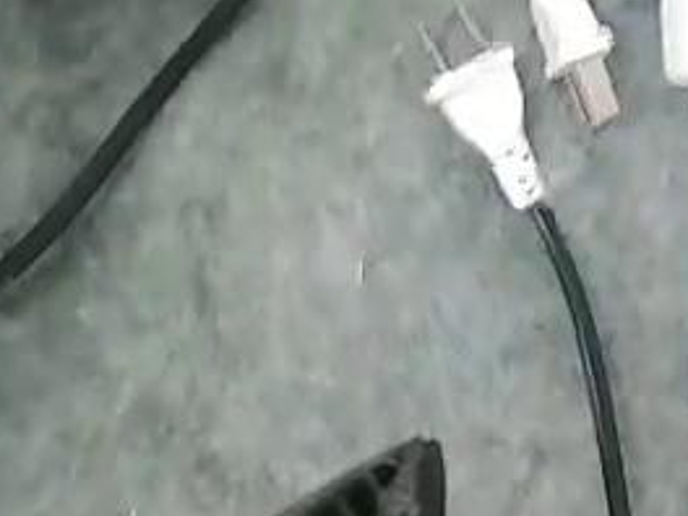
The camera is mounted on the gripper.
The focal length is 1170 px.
I need the actual distance from the point at (605, 32) to the two-prong plug near (480, 102), not the on-screen one. Tell me briefly.
About 0.036 m, straight-line.
How far into the scene is the two-prong plug near (480, 102), counting from the camera? Answer in a sentence.
I'd say 0.292 m.
Between the point at (486, 272) and the point at (431, 355), what's the distance? Tell me briefly.
0.025 m
